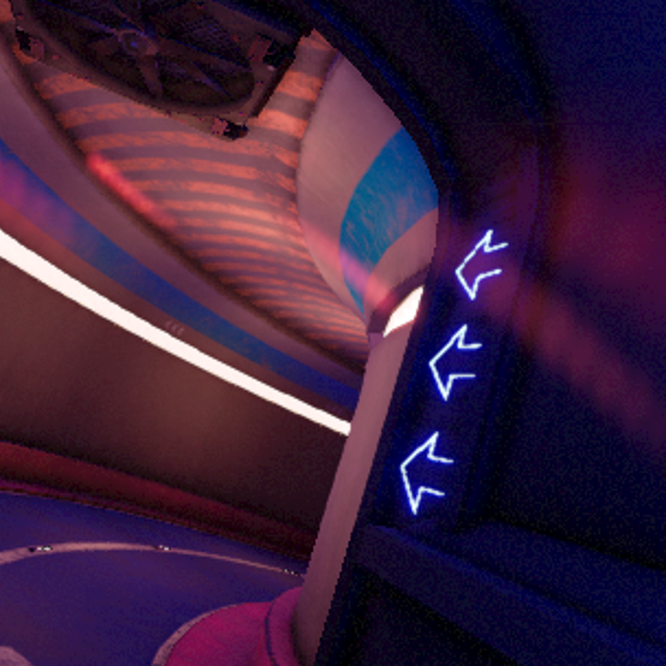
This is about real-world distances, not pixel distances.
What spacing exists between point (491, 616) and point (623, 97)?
529 centimetres

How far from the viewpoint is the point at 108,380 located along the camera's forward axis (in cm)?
3323

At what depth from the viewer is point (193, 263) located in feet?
105

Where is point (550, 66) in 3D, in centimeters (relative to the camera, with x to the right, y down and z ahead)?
(259, -327, 860)

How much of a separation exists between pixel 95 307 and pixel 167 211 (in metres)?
7.59

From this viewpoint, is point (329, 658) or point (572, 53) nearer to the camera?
point (572, 53)

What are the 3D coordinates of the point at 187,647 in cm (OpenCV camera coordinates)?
(-333, 672, 1631)

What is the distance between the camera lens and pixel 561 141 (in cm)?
871

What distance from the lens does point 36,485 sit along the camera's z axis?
2891 cm

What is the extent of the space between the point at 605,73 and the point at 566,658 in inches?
227

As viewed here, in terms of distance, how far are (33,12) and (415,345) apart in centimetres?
1024

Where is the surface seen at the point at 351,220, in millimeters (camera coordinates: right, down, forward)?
(377, -2797, 16924)

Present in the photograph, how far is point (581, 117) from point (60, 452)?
28822 millimetres

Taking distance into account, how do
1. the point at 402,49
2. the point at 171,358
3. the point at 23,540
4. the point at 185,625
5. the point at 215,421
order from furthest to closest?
the point at 215,421, the point at 171,358, the point at 23,540, the point at 185,625, the point at 402,49

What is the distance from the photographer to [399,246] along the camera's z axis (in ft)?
47.1

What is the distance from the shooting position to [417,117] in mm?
10678

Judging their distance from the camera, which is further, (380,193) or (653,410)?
(380,193)

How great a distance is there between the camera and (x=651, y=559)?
602 cm

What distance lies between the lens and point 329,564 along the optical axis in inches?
546

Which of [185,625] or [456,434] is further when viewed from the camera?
[185,625]

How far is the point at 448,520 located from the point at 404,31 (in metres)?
6.53

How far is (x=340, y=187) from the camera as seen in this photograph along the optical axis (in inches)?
625

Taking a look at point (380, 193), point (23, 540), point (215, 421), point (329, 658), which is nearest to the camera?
point (329, 658)
